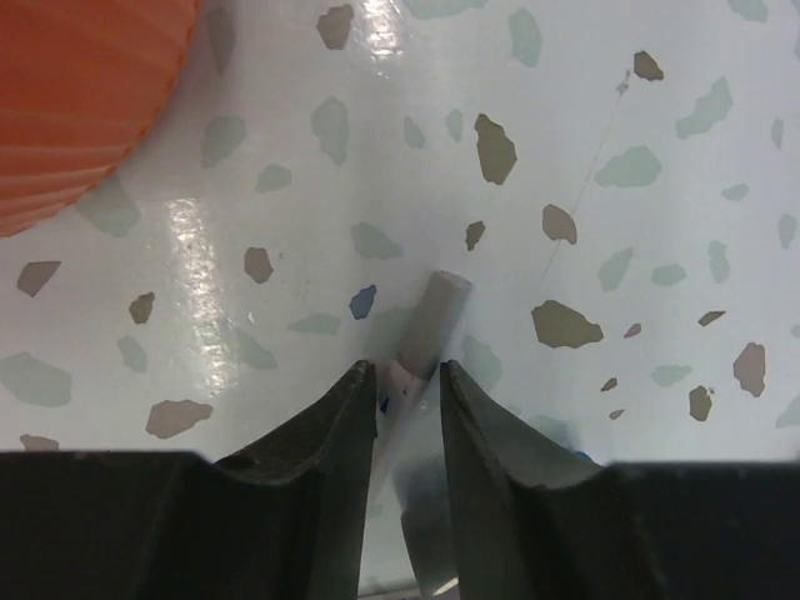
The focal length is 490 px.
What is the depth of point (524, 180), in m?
0.14
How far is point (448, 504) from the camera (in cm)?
15.9
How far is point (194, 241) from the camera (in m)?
0.14
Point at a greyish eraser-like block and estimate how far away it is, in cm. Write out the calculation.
Location: (438, 313)
Edges: (410, 372), (454, 276)
Apparent size = sqrt((454 - 410)^2 + (372 - 276)^2) = 106 px
True size: about 3.2 cm
Distance from the camera = focal length * true size / apparent size = 490 * 3.2 / 106 = 14.8 cm
